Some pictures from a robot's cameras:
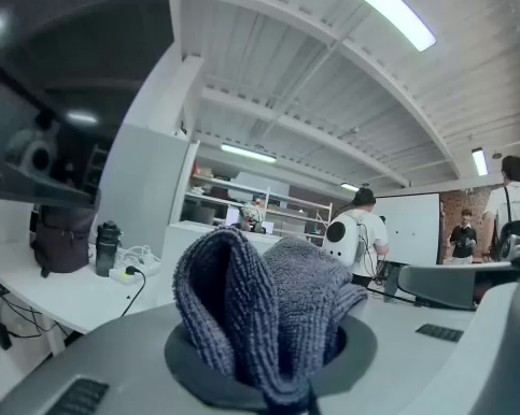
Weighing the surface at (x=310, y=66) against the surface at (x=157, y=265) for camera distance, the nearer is the surface at (x=157, y=265).
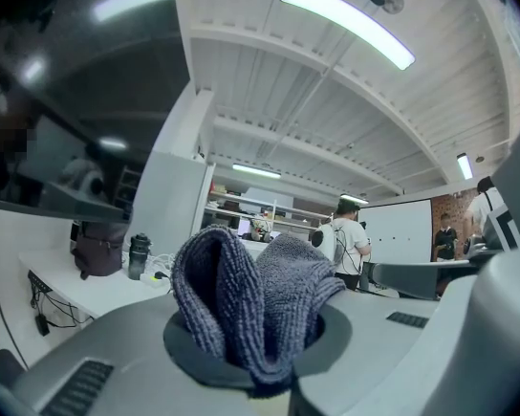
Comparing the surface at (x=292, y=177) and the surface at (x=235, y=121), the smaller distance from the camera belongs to the surface at (x=235, y=121).
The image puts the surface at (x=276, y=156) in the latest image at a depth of 3.5 m.
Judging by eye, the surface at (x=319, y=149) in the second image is 2.8 m from the camera.
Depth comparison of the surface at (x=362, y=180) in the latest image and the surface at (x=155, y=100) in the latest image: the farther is the surface at (x=362, y=180) in the latest image.
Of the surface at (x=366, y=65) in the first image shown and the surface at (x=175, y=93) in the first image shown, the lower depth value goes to the surface at (x=366, y=65) in the first image shown.
